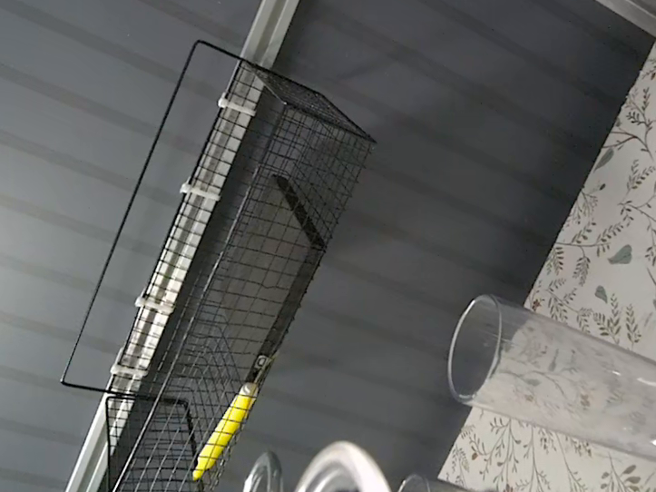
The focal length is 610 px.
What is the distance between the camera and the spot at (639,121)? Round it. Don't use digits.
fifty-eight centimetres
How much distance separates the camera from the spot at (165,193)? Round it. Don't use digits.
sixty-six centimetres
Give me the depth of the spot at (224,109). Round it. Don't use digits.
sixty-one centimetres
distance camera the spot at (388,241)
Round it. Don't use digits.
seventy centimetres
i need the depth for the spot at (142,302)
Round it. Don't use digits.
sixty-seven centimetres
